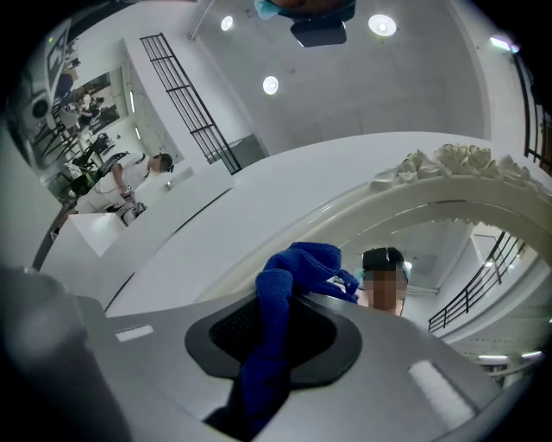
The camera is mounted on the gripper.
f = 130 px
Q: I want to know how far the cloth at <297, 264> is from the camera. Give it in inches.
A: Estimated at 4.0 in.
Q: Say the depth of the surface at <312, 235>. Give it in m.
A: About 0.126 m.
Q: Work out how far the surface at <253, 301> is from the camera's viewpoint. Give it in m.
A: It's 0.083 m away.
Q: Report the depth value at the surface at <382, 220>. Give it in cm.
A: About 12.0 cm.
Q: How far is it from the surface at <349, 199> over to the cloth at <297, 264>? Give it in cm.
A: My estimate is 9.8 cm.
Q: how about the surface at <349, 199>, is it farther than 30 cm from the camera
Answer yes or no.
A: No
